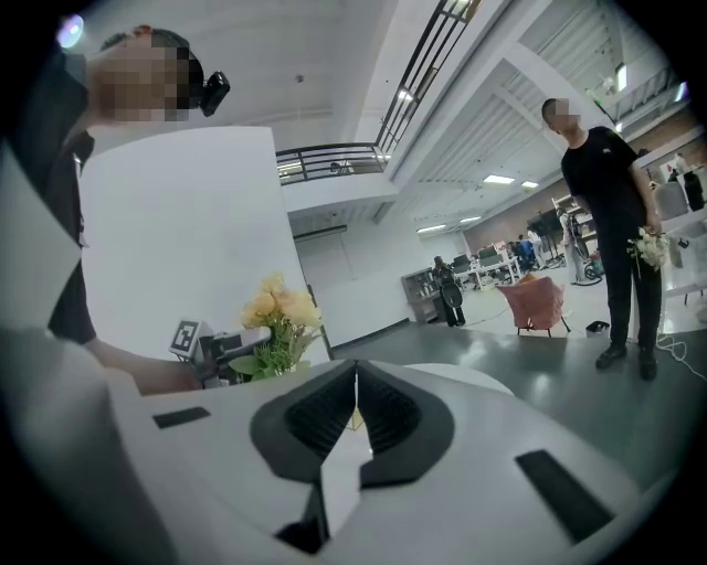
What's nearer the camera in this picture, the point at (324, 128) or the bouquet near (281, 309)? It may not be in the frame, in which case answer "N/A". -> bouquet near (281, 309)
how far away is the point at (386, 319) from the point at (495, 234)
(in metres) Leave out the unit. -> 5.46
